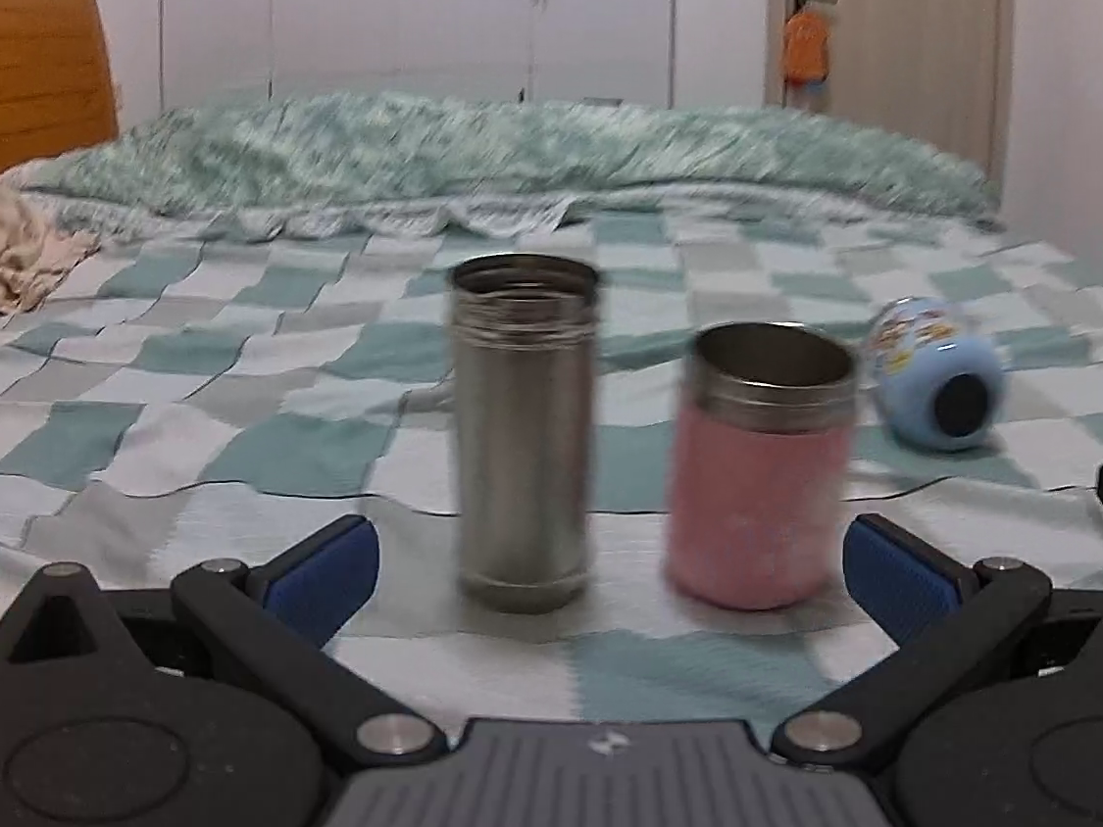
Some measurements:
By the rule that equal-sized things look smaller with distance, which of two equal-sized objects at these positions would seem smallest, the short pink cup @ x=758, y=465 or the light blue cup @ x=939, y=384? the light blue cup
To have a horizontal scan of the image reach the short pink cup @ x=758, y=465 before the tall steel cup @ x=526, y=431, should it begin at the left or right edge? right
Were the tall steel cup @ x=526, y=431 and the light blue cup @ x=939, y=384 swapped, would the camera then see the tall steel cup @ x=526, y=431 to the left or right of the light blue cup @ x=939, y=384? right
Hit the light blue cup @ x=939, y=384 sideways toward the nearest side edge of the frame. Which way is that, right or left? right
